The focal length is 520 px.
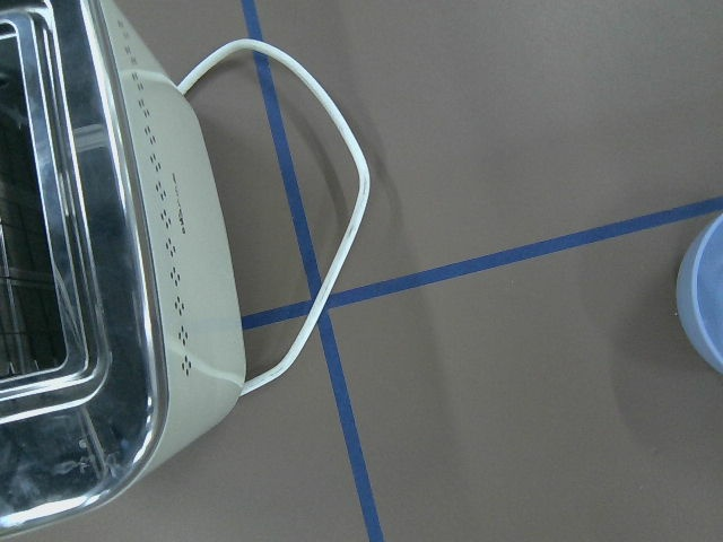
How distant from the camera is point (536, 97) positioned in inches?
15.74

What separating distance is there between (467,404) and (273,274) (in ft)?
0.56

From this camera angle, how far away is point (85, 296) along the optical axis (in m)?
0.20

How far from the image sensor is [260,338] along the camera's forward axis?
38.3 cm

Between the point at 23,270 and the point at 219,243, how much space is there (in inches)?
4.72

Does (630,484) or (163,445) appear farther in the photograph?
(630,484)

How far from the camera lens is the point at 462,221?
15.41 inches

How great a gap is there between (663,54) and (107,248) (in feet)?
1.38

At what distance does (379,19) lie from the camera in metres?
0.41

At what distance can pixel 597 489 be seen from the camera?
0.38 metres

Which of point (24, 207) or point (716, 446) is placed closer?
point (24, 207)

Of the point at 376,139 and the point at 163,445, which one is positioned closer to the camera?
the point at 163,445

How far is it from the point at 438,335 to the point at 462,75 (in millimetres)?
200

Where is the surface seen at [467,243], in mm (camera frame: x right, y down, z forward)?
(79, -22, 390)

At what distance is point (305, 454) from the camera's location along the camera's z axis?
0.38 meters

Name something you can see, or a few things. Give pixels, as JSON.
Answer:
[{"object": "white cord", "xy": [357, 215]}]

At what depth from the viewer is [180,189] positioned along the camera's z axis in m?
0.28

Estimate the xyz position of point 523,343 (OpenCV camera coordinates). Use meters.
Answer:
(0.119, 0.052, 0.384)
